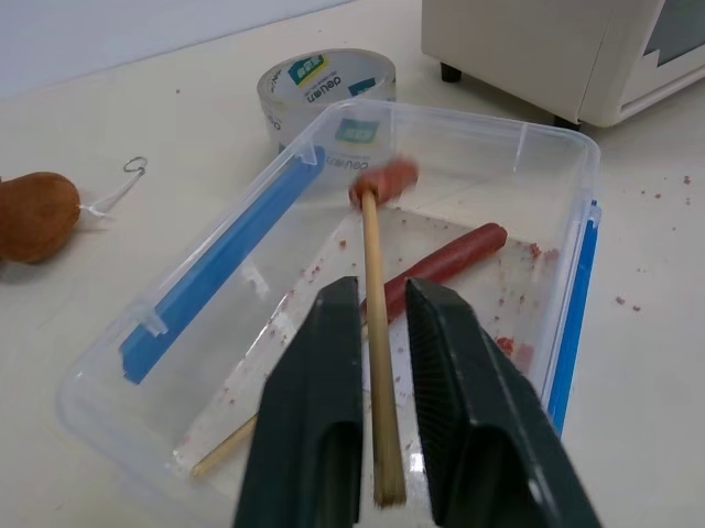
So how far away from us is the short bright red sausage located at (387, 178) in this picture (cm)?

19 cm.

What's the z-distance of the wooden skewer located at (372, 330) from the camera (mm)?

105 mm.

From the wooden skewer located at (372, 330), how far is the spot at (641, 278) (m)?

0.17 m.

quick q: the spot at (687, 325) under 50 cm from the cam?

Yes.

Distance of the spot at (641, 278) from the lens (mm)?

210 mm.

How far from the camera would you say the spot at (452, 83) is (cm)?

38 cm.

